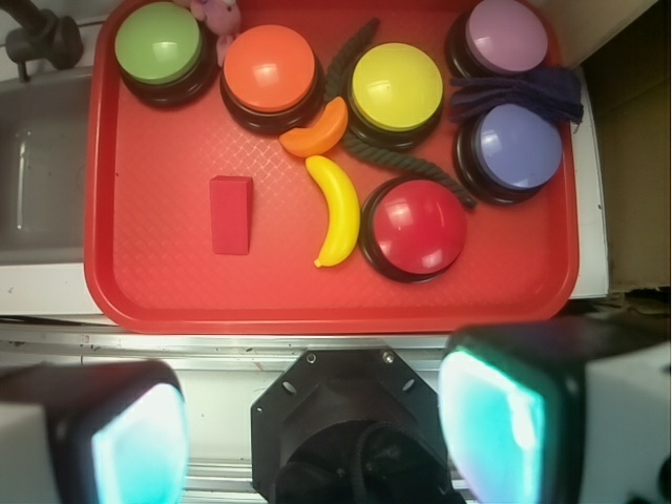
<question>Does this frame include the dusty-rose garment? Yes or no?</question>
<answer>no</answer>
<question>What's the distance from my viewpoint to pixel (329, 215)? No need to be exact.</question>
<answer>Approximately 28 centimeters.</answer>
<question>Find the real distance, not the image one, between pixel (255, 217) and pixel (14, 239). No need to be exact.</question>
<answer>My estimate is 22 centimeters.</answer>
<question>At which pixel can you see the yellow banana, and how far away, in centimeters?</question>
<answer>(338, 210), 27 centimeters</answer>
